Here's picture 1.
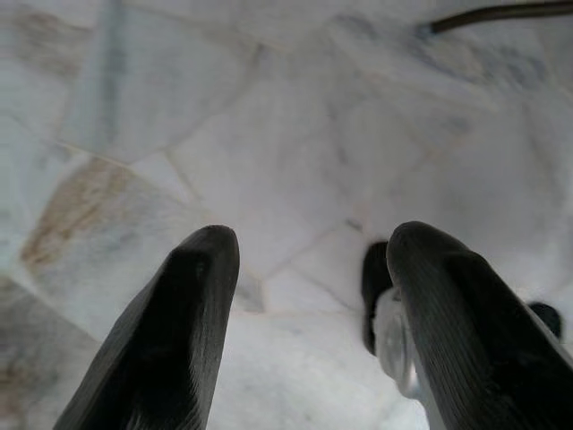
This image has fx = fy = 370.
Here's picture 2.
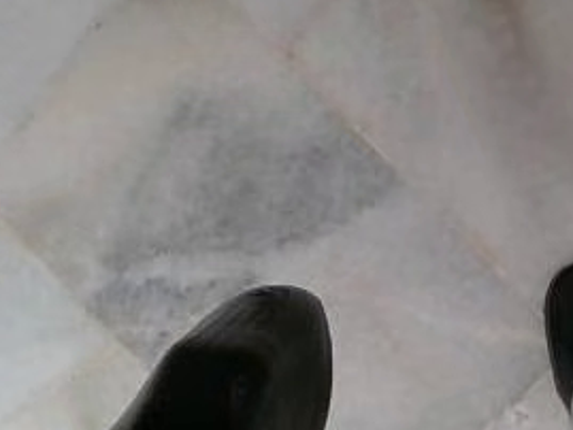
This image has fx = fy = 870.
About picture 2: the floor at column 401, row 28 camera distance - 663 mm
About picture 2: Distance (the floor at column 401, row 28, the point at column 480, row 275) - 198 mm
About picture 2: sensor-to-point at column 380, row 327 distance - 666 mm
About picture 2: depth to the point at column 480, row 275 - 646 mm
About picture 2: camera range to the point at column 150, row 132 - 716 mm
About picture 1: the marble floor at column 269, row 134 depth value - 696 mm
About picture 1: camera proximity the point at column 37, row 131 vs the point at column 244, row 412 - The point at column 244, row 412
